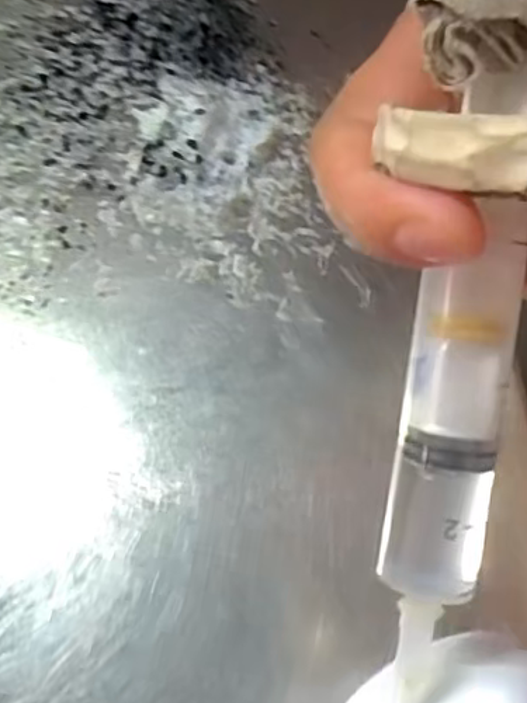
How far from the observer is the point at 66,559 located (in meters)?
0.241

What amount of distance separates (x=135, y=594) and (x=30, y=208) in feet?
0.459

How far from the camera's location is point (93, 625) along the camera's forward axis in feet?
0.772

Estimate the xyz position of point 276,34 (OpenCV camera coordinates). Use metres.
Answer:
(0.005, -0.134, 0.326)

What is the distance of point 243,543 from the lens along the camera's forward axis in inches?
9.68

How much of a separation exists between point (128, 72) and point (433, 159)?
23.3 cm

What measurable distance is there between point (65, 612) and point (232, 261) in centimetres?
12.5

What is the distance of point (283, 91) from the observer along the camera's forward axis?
315 mm

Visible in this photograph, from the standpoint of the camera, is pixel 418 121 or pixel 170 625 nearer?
pixel 418 121

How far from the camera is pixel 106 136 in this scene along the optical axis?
0.301m

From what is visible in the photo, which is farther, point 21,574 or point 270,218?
point 270,218

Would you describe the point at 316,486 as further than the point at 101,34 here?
No

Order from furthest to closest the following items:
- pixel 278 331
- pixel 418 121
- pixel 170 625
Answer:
pixel 278 331 > pixel 170 625 > pixel 418 121

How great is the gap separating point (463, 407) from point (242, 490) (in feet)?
0.429

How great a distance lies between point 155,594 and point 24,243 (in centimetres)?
12.8

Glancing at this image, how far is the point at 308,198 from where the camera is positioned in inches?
11.61

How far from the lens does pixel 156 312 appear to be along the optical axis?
0.898 feet

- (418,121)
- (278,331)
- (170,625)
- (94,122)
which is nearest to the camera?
(418,121)

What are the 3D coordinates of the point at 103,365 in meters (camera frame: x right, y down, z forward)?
(-0.053, 0.004, 0.264)

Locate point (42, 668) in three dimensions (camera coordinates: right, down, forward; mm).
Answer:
(-61, 87, 230)

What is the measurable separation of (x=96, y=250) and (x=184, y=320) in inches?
1.67

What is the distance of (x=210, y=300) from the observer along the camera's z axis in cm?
27.8

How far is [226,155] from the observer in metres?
0.293
